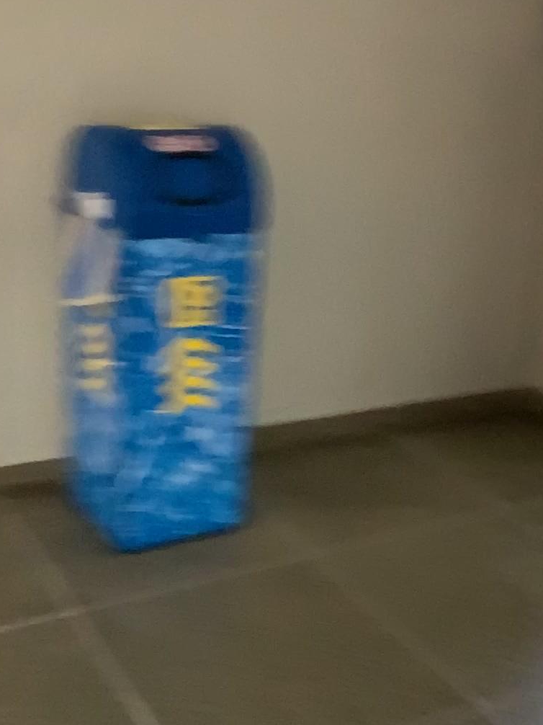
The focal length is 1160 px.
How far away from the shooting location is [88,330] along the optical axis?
293 centimetres

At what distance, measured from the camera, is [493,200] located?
3.77 meters

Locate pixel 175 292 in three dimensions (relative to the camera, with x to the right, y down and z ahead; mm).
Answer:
(-235, -171, 2847)

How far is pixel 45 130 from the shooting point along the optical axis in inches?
120

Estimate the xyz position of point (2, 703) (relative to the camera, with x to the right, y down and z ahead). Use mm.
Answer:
(-560, 711, 2447)

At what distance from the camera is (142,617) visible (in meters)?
2.79

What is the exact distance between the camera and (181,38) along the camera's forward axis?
313 centimetres

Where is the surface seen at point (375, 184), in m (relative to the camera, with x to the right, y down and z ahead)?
(0.32, -0.55, 3.56)

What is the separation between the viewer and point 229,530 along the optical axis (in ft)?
10.4

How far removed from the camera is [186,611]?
9.26ft

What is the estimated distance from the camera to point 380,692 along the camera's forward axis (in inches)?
100.0

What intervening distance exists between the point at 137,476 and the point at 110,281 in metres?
0.50

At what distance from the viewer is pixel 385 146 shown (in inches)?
139
